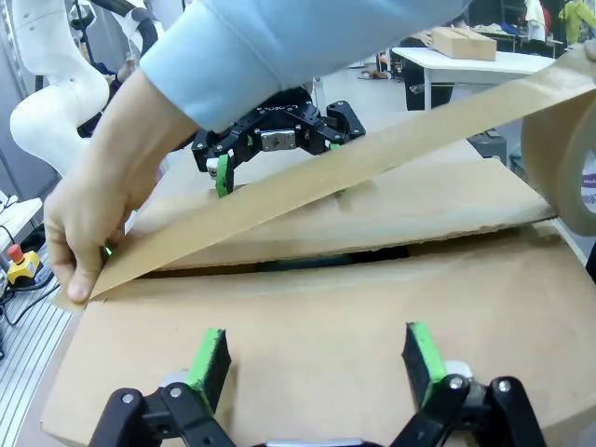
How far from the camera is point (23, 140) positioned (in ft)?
1.609

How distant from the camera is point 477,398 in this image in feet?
0.307

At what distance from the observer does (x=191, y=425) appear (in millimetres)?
79

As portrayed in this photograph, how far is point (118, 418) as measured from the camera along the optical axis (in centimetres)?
7.7

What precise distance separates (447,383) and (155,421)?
93mm

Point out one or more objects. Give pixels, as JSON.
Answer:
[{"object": "roll", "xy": [563, 150]}]

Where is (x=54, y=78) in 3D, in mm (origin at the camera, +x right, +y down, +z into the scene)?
(-497, -325, 529)

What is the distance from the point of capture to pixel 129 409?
8.0 centimetres

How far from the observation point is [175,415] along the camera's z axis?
3.18 inches

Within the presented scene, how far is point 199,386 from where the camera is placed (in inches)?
3.85

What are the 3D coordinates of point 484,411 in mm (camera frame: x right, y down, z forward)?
(63, 58, 89)

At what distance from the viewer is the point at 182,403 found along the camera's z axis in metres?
0.085
